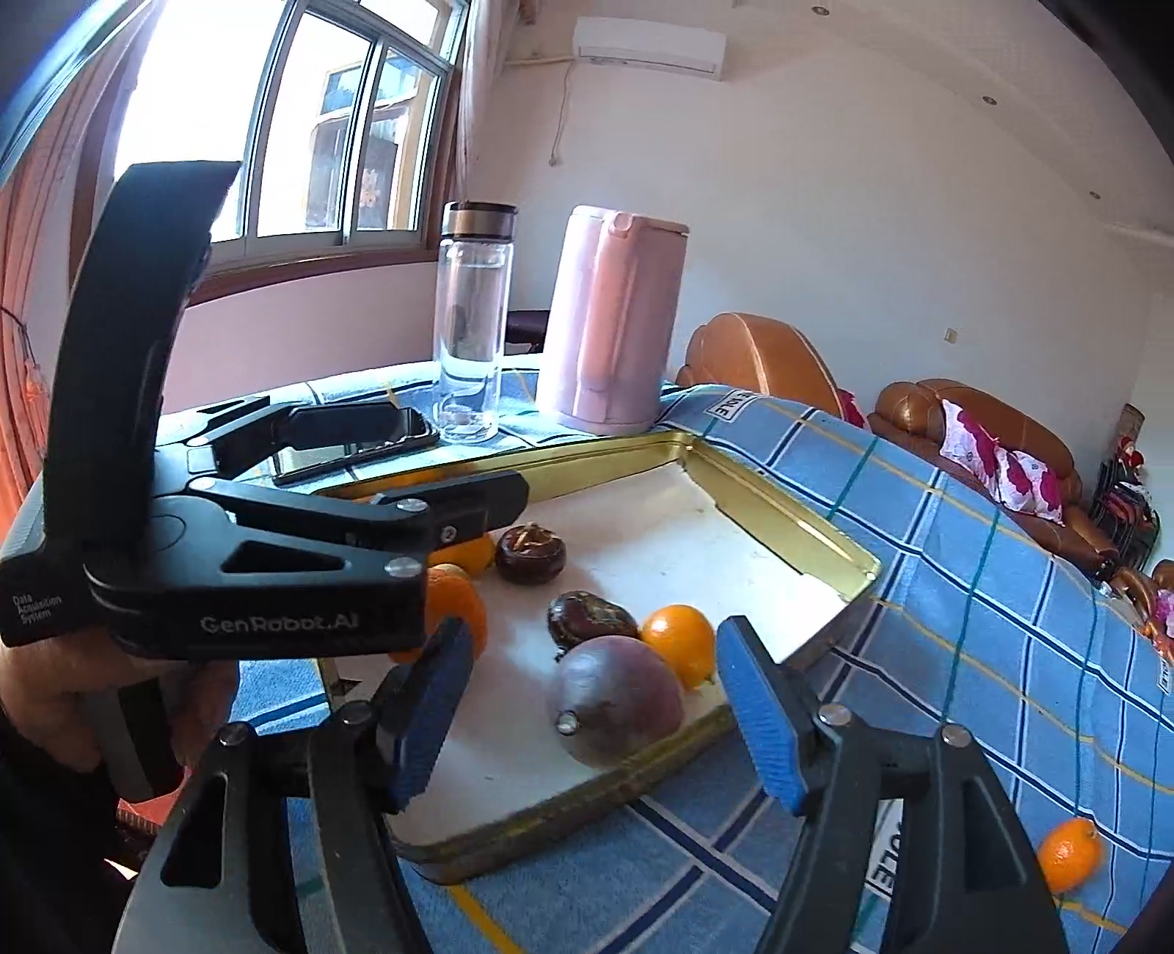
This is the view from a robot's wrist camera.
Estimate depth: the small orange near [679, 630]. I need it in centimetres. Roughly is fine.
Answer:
19 centimetres
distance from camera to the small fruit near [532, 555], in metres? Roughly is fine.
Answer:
0.24 metres
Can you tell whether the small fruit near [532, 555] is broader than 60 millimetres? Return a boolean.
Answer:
false
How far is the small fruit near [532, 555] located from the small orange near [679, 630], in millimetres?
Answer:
89 millimetres
